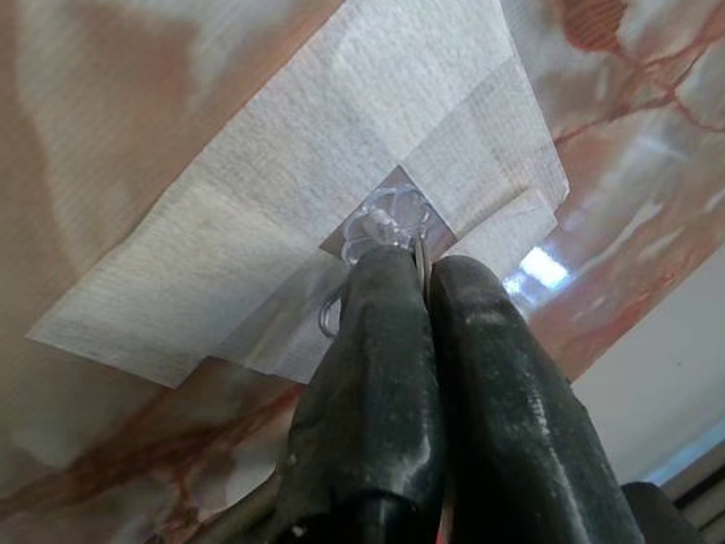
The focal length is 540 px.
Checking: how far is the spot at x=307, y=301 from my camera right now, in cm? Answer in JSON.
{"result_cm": 12.4}
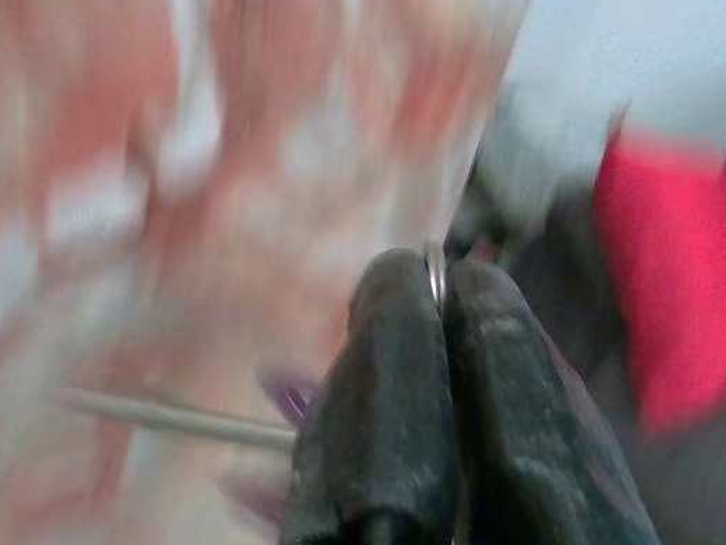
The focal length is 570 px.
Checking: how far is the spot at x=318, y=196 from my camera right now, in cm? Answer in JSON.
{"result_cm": 19.2}
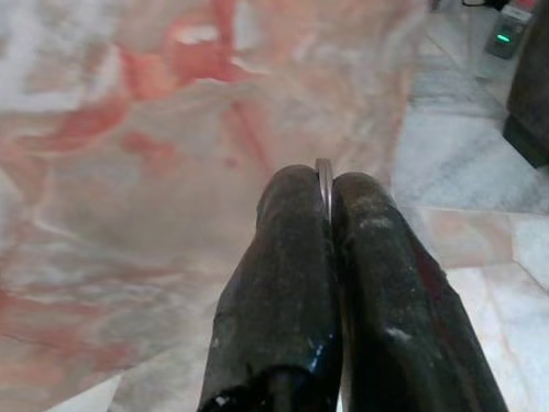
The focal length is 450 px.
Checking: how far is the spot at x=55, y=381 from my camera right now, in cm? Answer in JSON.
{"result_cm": 48.4}
